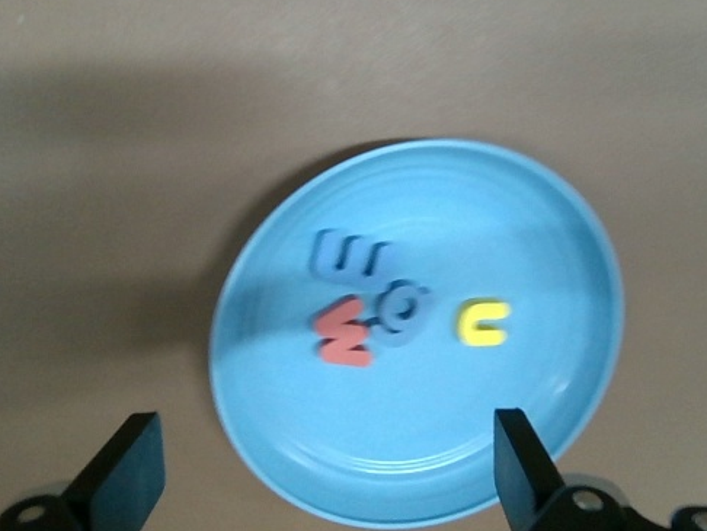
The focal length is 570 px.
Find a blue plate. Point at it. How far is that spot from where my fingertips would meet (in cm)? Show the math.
Where the fingertips would meet: at (329, 418), depth ≈ 16.4 cm
Blue plate: at (432, 287), depth ≈ 27.7 cm
Ahead = object depth − fingertip depth = 27.7 − 16.4 = 11.3 cm
Right of the fingertips ≈ 4.3 cm
Down from the fingertips ≈ -2.3 cm
Total distance = √(ahead² + right² + down²) = √(11.3² + 4.3² + (-2.3)²) = 12.3 cm
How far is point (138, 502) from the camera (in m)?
0.13
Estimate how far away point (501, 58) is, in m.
0.26
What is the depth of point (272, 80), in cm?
24.6
